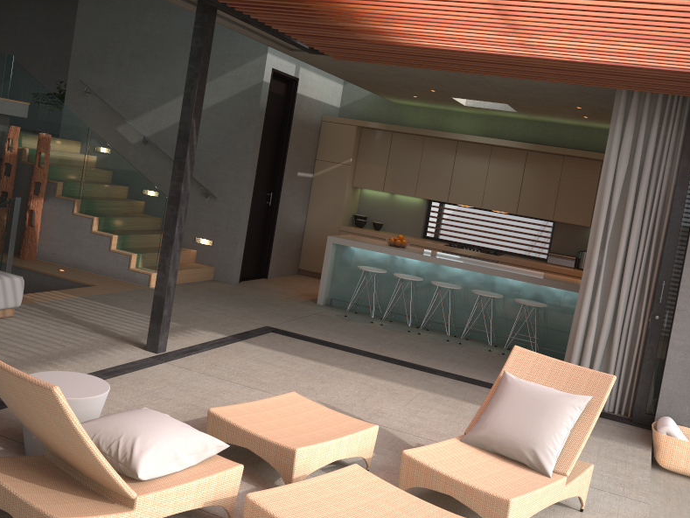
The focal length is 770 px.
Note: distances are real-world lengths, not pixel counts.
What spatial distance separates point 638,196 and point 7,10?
13.4 meters

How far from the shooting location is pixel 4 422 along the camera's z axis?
182 inches

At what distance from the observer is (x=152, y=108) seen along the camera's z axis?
10904 mm

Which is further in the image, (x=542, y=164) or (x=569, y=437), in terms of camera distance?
(x=542, y=164)

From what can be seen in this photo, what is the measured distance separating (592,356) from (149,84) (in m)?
7.14

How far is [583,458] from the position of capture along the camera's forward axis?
18.8 feet

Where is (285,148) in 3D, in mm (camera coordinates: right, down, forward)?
(-870, -1620, 11234)

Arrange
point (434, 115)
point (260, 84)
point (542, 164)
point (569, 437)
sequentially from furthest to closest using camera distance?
point (434, 115) > point (542, 164) > point (260, 84) > point (569, 437)

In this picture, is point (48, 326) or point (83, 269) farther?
point (83, 269)

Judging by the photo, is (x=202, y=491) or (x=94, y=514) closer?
(x=94, y=514)

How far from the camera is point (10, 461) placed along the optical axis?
3534 millimetres

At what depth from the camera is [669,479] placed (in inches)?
238

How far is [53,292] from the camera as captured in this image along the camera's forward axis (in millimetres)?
8192

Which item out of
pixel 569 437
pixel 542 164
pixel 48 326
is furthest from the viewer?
pixel 542 164

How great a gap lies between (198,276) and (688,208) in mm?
6155

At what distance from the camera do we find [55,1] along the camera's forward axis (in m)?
14.8

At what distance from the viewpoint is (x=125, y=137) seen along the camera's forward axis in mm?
11102

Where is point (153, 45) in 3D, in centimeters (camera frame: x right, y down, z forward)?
(-273, -303, 1085)

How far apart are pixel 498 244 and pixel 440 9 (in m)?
7.92

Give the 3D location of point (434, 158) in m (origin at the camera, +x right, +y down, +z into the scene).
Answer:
(1.36, -1.53, 11.71)

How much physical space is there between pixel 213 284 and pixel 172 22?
12.4ft

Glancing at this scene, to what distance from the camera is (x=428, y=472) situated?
4269 mm

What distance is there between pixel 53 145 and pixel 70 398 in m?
6.69
